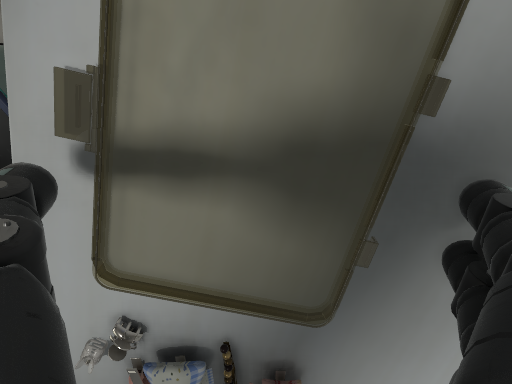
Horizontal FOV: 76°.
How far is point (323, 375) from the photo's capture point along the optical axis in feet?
0.816

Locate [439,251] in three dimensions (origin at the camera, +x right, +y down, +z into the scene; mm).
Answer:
(115, 37, 204)

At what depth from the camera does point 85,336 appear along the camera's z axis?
0.775ft

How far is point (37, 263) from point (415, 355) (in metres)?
0.253

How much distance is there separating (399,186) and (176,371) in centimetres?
18.5

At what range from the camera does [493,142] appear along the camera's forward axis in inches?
6.92

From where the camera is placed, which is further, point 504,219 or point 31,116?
point 31,116

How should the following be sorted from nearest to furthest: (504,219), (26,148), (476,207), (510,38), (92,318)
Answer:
(504,219), (476,207), (510,38), (26,148), (92,318)

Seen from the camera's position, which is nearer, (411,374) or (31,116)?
(31,116)

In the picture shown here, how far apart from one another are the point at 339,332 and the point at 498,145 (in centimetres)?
15.4

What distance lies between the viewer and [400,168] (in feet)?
0.599

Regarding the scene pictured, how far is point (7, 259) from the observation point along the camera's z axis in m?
0.079

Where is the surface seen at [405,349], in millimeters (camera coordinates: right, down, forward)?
(109, 115, 237)

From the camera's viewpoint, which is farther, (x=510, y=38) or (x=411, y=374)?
(x=411, y=374)

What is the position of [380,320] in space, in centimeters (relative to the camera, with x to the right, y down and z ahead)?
(8.7, 8.9, 22.6)

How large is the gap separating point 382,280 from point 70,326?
21.9 centimetres

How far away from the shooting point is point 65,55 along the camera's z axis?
16.2 cm

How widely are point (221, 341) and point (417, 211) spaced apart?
0.527ft

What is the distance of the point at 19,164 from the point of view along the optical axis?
0.458 feet

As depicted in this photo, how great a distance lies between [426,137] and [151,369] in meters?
0.226

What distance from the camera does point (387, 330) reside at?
230 mm

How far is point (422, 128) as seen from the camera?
173 millimetres

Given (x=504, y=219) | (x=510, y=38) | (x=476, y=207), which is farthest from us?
(x=510, y=38)
